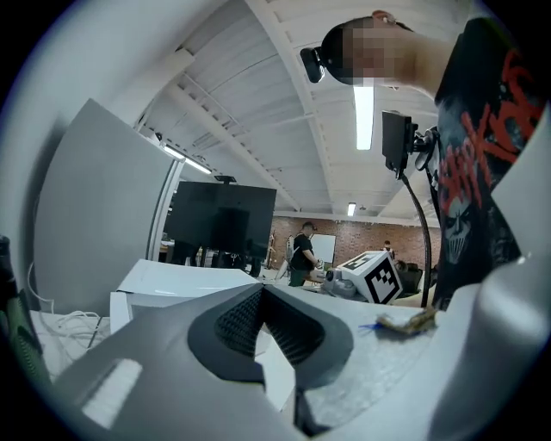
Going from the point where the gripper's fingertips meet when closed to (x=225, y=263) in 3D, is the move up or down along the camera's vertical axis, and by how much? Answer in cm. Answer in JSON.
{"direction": "down", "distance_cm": 66.4}

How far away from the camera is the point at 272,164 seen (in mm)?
3147

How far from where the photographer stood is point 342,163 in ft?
8.11

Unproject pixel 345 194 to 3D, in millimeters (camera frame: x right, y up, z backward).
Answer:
(2142, 752, -3775)

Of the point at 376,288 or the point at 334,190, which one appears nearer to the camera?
the point at 376,288

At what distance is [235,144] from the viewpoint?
2384mm

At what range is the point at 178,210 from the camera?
1353 mm

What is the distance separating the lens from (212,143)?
2.56 metres

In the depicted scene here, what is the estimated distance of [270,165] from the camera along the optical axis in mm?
3182

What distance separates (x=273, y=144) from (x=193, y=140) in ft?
6.40

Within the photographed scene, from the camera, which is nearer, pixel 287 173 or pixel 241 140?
pixel 241 140

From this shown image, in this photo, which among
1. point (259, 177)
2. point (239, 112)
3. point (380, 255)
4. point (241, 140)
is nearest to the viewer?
point (380, 255)

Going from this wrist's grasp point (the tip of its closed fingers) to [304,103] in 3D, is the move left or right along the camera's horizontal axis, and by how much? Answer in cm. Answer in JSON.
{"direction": "right", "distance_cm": 31.5}

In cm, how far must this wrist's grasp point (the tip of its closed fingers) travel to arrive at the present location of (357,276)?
9.7

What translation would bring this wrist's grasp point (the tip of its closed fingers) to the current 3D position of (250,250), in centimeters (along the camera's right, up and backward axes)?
(-27.0, -26.4, -113.3)

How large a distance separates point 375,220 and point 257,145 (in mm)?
4675

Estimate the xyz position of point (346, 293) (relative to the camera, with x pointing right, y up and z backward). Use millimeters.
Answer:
(90, -98, -143)

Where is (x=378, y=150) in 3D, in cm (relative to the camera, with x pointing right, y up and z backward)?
(182.8, 123.2, -184.4)

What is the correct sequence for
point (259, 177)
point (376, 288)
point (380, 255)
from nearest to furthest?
point (376, 288) < point (380, 255) < point (259, 177)

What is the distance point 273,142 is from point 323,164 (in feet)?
3.55

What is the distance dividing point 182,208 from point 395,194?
4.57m

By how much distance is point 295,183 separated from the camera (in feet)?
12.78

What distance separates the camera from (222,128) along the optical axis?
2045mm

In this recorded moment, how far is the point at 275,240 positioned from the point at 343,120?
13.932 feet

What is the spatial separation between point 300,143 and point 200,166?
7.908 feet

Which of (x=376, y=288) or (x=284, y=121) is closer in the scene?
(x=376, y=288)

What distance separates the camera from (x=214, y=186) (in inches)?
54.52
